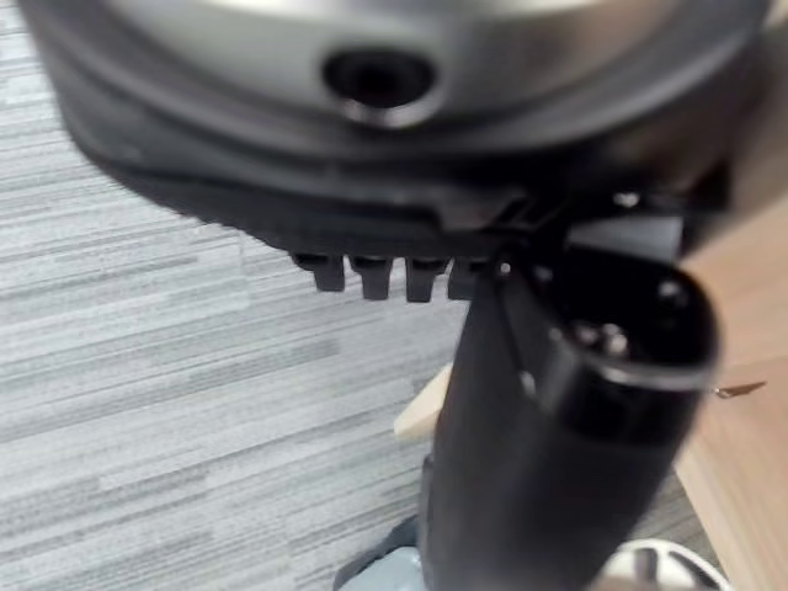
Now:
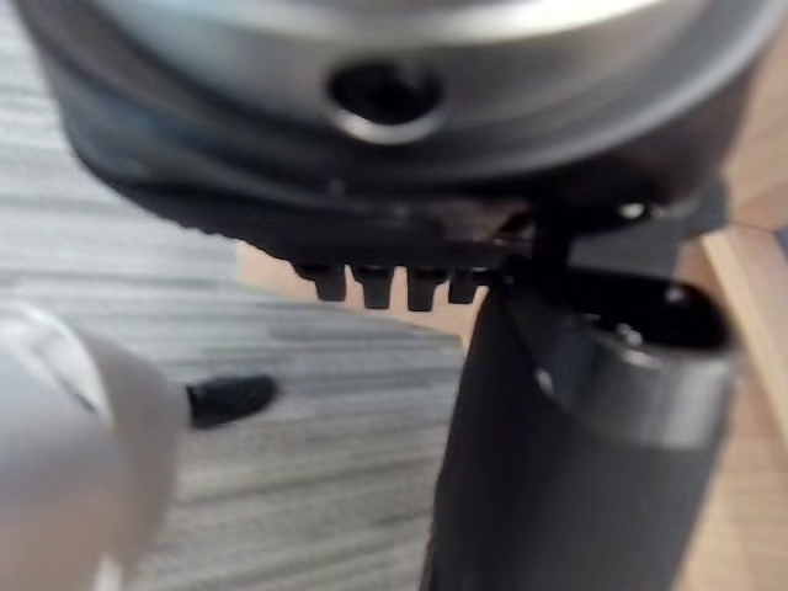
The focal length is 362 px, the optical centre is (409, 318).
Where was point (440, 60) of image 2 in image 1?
moved
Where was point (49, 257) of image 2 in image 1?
[234, 448]
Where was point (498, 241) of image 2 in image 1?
on the gripper
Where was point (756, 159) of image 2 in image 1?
out of view
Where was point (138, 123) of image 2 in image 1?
moved
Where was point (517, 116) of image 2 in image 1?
moved
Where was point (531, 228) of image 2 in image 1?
on the gripper
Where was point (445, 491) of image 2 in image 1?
on the gripper
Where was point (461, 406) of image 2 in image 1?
on the gripper
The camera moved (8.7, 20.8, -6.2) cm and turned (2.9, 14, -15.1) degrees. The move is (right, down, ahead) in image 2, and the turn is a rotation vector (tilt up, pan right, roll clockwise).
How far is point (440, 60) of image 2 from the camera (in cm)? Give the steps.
In image 1: it moved, so can't triangulate
Estimated depth ≈ 4.2 cm
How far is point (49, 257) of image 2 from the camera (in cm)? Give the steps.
In image 1: (234, 448)
Lens distortion: small
With the camera's turn undone = (234, 448) rotated by (-2.9, -14, 15.1) degrees = (64, 421)
Disparity in y = 421 − 257 = 164 px
Pixels from centre = 421 − 318 = 103 px
Depth = (focal length × move down − pixels from centre × move ahead) ÷ disparity = (362 × 20.8 − 103 × (-6.2)) ÷ 164 = (7529.6 − (-638.6)) ÷ 164 = 8168.2 ÷ 164 = 49.8 cm
